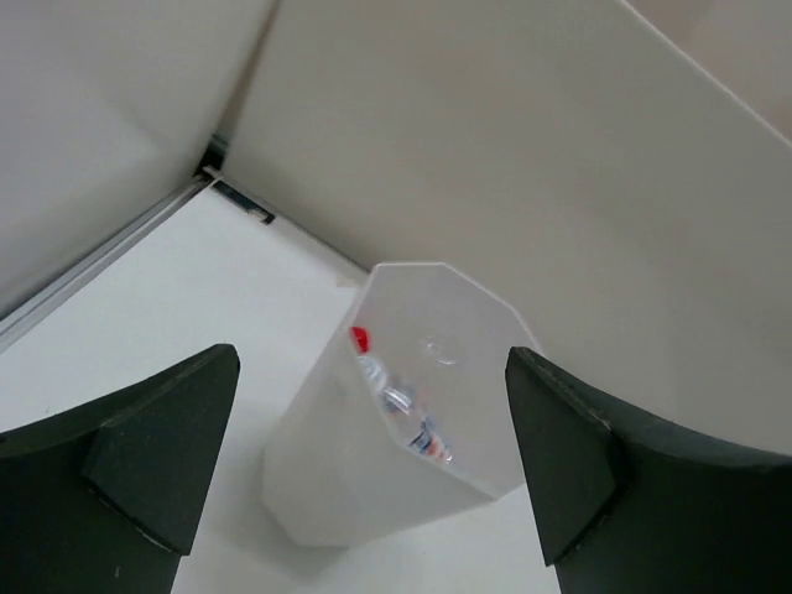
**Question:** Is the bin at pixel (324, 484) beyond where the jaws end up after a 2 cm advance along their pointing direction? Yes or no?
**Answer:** Yes.

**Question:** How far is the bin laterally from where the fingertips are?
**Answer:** Left by 4.8 cm.

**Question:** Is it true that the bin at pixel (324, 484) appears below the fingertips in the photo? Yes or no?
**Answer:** Yes.

